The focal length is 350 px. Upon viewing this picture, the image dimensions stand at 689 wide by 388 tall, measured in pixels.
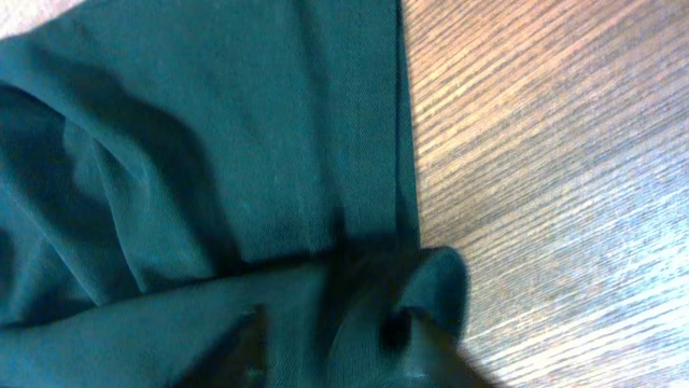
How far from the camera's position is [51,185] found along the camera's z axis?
0.182 meters

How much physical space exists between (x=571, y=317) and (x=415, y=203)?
6.9 centimetres

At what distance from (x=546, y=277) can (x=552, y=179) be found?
0.118 ft

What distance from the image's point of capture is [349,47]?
0.141 m

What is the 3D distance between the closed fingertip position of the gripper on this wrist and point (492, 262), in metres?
0.070

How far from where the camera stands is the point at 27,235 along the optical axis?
199 mm

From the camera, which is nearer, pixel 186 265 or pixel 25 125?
pixel 186 265

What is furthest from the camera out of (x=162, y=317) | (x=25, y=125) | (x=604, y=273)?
(x=25, y=125)

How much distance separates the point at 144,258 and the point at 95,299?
3.9 centimetres

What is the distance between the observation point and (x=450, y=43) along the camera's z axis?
0.135 meters

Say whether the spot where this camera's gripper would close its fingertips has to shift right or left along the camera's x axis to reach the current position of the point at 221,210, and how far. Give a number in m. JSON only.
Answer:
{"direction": "left", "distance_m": 0.055}

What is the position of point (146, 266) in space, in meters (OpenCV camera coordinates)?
(-0.093, 0.035, 0.167)

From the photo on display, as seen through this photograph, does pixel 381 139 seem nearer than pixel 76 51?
Yes

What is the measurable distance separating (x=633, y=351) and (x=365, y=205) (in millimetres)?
106

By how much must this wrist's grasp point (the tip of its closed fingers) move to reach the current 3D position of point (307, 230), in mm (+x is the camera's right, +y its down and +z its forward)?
(-14, -19, 53)

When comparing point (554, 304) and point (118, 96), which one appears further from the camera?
point (118, 96)

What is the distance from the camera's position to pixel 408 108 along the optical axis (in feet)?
0.456

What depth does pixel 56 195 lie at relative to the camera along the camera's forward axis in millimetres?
181

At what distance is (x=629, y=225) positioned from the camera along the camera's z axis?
0.119 metres

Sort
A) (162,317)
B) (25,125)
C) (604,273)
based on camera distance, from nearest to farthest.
(604,273) → (162,317) → (25,125)

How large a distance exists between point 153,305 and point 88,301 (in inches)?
2.18

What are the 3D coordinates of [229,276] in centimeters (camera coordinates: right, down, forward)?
(-5.1, 3.8, 15.8)

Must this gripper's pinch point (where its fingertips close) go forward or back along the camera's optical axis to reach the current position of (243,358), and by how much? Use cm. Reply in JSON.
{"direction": "back", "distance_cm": 2.4}

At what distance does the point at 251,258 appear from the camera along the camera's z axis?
0.520 ft

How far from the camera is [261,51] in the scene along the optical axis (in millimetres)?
149

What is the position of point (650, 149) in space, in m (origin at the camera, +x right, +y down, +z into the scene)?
(0.104, -0.015, 0.116)

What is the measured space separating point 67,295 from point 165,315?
78 millimetres
